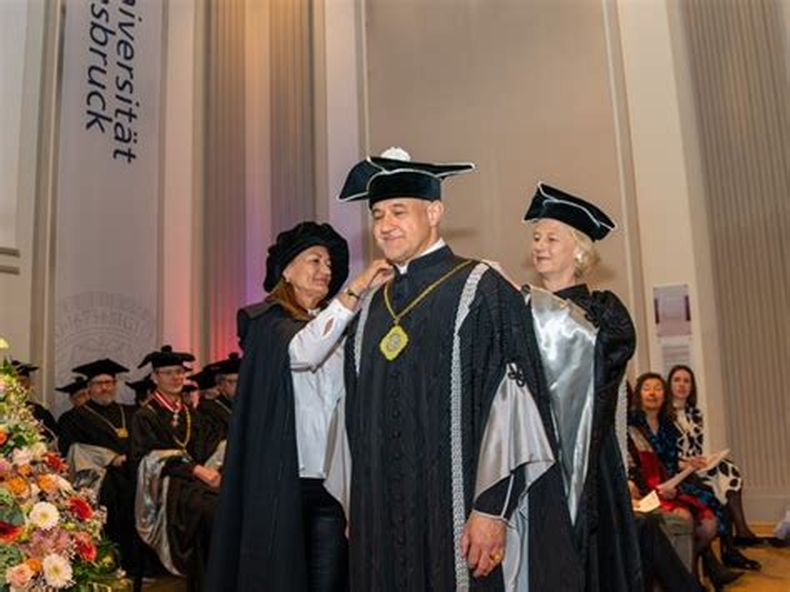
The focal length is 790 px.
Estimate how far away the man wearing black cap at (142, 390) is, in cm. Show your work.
Edges: (129, 381), (140, 406)
Physical size ≈ 24.4 cm
Size in the image = sqrt((140 - 129)^2 + (406 - 381)^2) = 27 px
Depth = focal length * physical size / size in the image = 790 * 24.4 / 27 = 713.9 cm
